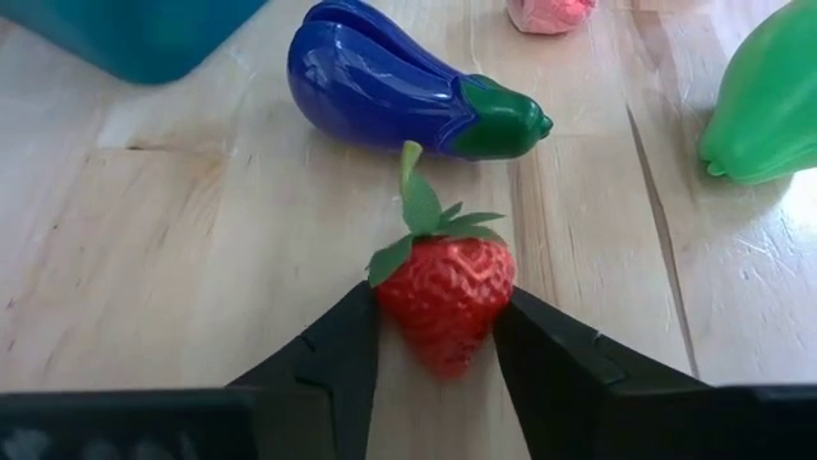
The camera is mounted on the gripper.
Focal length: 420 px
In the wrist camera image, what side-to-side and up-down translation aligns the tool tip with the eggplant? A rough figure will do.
Left: 10 mm, up: 49 mm.

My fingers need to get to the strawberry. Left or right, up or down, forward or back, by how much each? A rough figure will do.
Left: 2 mm, up: 11 mm, back: 17 mm.

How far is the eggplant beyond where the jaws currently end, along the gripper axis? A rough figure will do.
18 mm.

